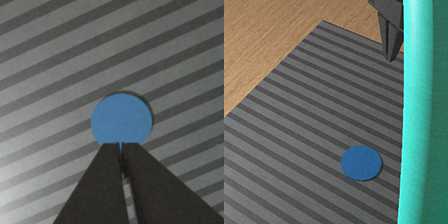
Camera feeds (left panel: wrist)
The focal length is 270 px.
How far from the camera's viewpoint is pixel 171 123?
1.453ft

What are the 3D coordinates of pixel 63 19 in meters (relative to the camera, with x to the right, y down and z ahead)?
(-0.071, -0.137, 0.390)

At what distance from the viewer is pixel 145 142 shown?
1.475 ft

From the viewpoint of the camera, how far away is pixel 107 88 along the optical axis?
1.383 feet

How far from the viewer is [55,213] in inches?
18.76

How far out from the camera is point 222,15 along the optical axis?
1.310 feet

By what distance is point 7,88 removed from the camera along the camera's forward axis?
0.41 m

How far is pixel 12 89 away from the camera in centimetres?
41.5

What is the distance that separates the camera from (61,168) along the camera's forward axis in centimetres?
45.5

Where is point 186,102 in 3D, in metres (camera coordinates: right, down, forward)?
(0.117, -0.017, 0.434)

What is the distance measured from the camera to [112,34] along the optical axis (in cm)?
39.9

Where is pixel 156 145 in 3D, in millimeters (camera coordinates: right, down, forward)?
(71, 52, 452)
